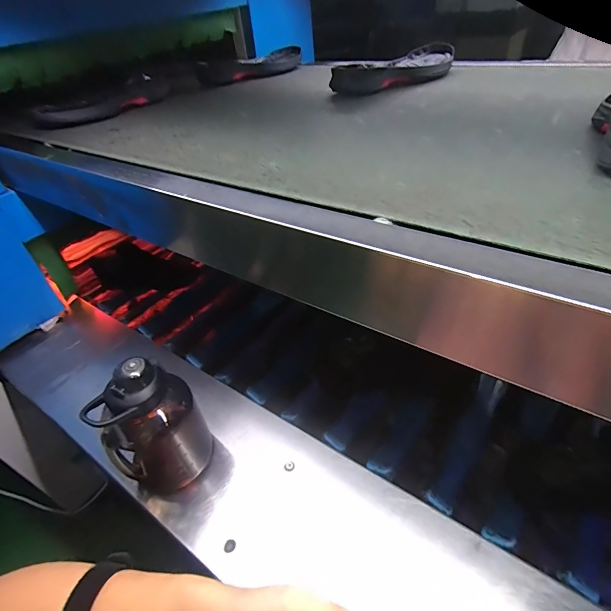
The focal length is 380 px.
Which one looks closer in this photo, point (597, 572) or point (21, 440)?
point (597, 572)

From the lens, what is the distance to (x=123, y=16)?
82.2 cm

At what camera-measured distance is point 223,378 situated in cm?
82.4

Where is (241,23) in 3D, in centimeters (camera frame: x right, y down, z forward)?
(-19.5, -86.1, 114.7)

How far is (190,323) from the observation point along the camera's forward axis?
107.1cm

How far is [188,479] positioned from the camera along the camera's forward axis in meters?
0.60

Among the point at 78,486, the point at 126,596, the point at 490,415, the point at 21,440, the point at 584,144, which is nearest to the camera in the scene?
the point at 126,596

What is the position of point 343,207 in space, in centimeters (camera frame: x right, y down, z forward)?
(3.9, -10.0, 38.3)

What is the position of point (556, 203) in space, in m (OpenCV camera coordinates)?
(0.233, -0.095, 0.349)

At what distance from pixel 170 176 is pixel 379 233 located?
0.32m

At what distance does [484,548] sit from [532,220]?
43.1 centimetres

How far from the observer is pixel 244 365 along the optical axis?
0.86 meters

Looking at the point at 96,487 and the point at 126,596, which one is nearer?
the point at 126,596

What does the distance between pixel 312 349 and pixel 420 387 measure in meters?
0.24

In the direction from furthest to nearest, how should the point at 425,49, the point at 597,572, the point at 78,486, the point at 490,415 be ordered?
the point at 78,486 > the point at 425,49 > the point at 490,415 > the point at 597,572

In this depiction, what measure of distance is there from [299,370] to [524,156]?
563 mm

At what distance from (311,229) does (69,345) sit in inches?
31.91

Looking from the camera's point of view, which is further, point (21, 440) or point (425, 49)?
point (21, 440)

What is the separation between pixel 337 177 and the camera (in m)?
0.44

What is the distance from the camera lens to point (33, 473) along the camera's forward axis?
43.36 inches

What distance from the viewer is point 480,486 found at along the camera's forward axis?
2.251 ft

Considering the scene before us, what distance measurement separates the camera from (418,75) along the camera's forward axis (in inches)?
30.05

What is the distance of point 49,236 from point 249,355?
1.770 ft
